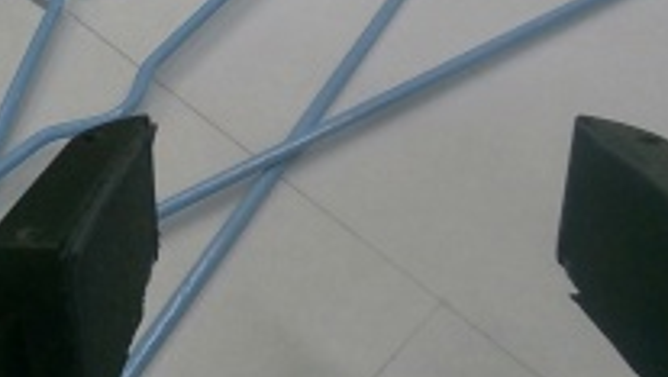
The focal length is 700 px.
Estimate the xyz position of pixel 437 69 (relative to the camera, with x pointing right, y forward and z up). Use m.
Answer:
(0.032, 0.220, 0.038)

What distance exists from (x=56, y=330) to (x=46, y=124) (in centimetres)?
15.2

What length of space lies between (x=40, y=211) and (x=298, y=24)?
16.9 cm

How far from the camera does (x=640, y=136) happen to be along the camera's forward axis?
96 mm

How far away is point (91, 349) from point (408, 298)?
0.366ft

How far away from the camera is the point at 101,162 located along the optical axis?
0.086 m

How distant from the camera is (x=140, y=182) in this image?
9.3cm

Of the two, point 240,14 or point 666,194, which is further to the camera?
point 240,14

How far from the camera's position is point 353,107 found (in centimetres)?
20.9

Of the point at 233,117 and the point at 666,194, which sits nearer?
the point at 666,194

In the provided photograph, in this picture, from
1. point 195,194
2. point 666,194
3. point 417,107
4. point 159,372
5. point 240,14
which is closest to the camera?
point 666,194

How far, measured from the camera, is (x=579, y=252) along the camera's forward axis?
0.331ft

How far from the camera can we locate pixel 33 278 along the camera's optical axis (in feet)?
0.227

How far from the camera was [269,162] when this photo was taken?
0.650ft

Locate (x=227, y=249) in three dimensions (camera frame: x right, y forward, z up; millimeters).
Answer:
(-28, 183, -16)

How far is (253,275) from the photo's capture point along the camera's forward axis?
0.588 feet

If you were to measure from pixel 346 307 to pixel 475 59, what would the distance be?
0.311 feet

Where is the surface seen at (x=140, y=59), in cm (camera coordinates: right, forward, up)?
(-6.3, 22.3, 4.2)

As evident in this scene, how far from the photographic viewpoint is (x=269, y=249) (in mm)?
183

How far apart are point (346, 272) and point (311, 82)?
0.067 meters

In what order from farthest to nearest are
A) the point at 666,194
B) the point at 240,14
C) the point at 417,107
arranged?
1. the point at 240,14
2. the point at 417,107
3. the point at 666,194

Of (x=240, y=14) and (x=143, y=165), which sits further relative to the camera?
(x=240, y=14)
